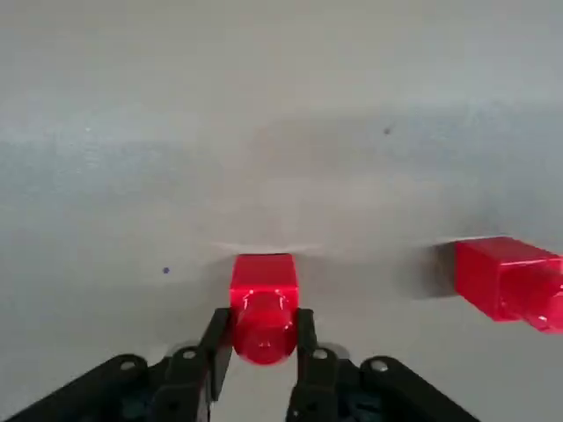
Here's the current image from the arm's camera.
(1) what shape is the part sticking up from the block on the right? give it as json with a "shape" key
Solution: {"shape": "cylinder"}
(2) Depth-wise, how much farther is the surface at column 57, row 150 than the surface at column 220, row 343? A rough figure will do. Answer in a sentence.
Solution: The difference in camera distance, the surface at column 57, row 150 minus the surface at column 220, row 343, is 5 cm.
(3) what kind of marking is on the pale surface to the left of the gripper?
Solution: a small dark blue dot
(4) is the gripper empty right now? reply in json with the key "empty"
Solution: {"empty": false}
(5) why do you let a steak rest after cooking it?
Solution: resting lets the juices settle back into the meat so it stays moist when you cut it.
